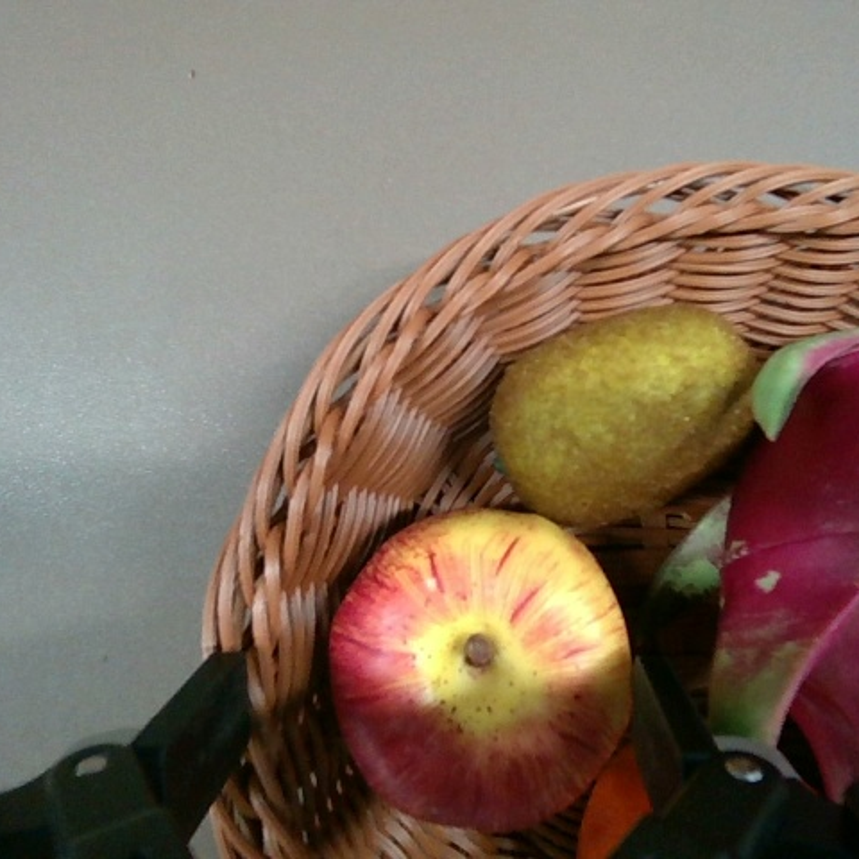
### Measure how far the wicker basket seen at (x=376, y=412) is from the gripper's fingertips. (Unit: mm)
About 70 mm.

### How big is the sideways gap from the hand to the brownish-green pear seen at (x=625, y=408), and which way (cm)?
4.1 cm right to line up with the brownish-green pear seen at (x=625, y=408).

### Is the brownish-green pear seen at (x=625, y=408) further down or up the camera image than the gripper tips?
The brownish-green pear seen at (x=625, y=408) is further up in the camera image.

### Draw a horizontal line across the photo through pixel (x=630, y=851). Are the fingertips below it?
No.

